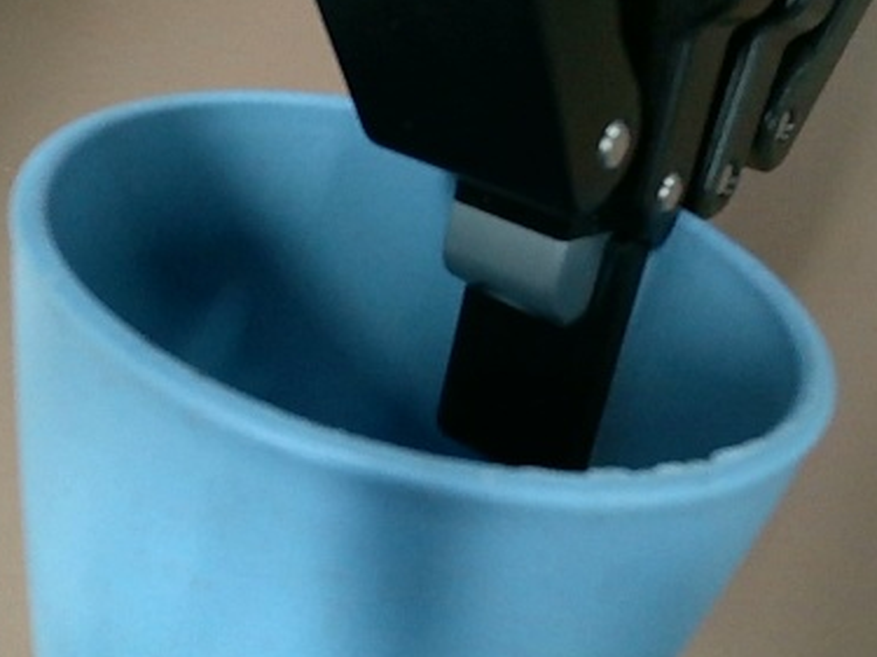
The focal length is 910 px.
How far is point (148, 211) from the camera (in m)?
0.141
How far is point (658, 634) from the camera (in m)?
0.109
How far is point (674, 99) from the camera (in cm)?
10.3
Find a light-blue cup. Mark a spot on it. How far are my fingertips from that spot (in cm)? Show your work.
Where the fingertips would meet: at (327, 640), depth ≈ 16.4 cm
Light-blue cup: at (326, 627), depth ≈ 9.8 cm
Ahead = object depth - fingertip depth = 9.8 - 16.4 = -6.6 cm
Right of the fingertips ≈ 0.4 cm
Down from the fingertips ≈ -2.7 cm
Straight-line distance = √(ahead² + right² + down²) = √((-6.6)² + 0.4² + (-2.7)²) = 7.1 cm
